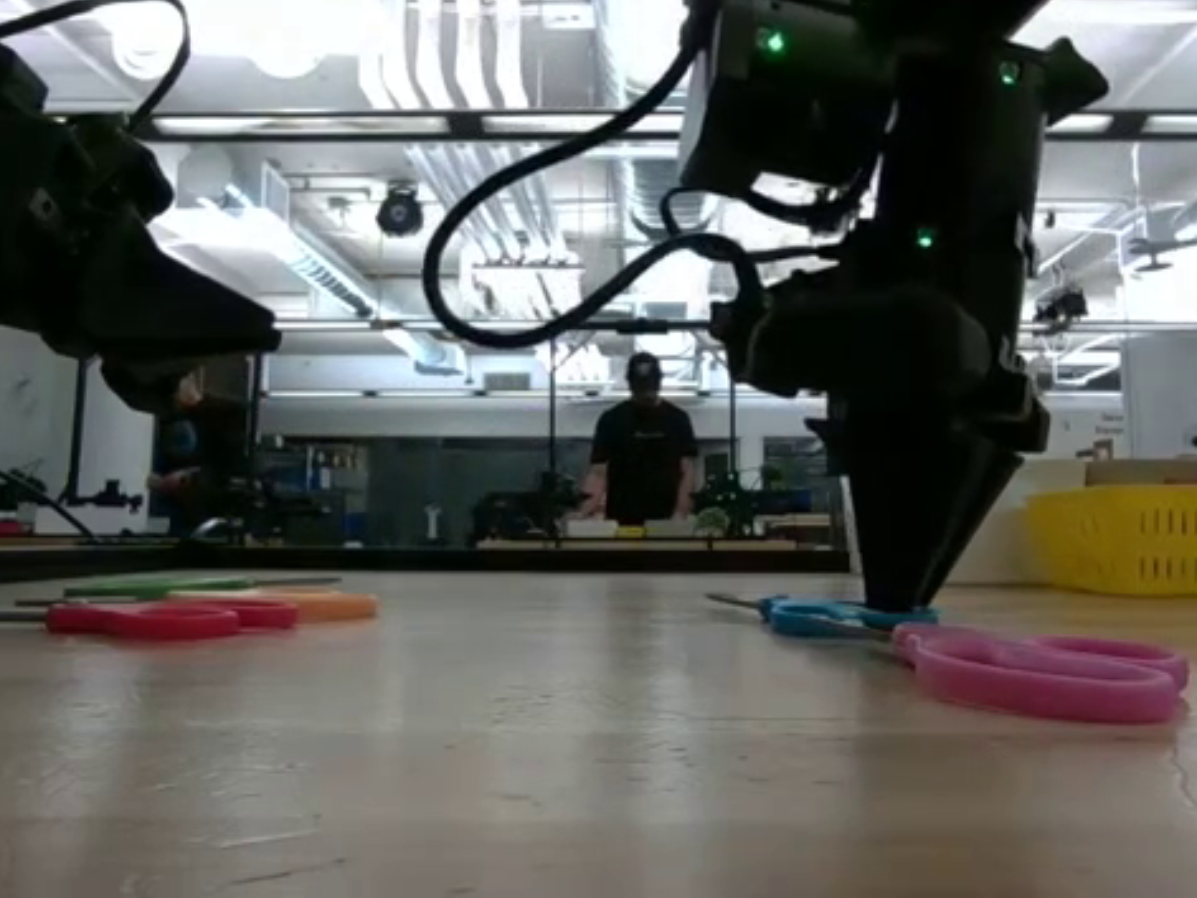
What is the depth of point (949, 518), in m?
0.27
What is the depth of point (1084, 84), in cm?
29.9
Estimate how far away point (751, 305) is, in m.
0.30
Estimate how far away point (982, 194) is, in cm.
28.0
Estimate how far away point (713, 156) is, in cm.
29.1
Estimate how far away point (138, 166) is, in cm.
42.2
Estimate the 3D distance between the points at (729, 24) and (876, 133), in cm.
6.5
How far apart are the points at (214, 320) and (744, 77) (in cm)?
27.3
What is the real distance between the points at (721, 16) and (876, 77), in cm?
5.5
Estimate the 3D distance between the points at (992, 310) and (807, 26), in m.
0.11
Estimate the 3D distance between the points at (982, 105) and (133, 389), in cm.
43.6
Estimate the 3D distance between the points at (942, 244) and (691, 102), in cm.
10.4
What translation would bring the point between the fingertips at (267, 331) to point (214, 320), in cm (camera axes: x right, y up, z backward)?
-1.5, 0.2, 2.1
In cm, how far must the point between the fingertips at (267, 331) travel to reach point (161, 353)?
5.5
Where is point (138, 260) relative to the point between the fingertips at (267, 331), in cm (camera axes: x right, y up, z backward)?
-4.8, 3.0, 2.6
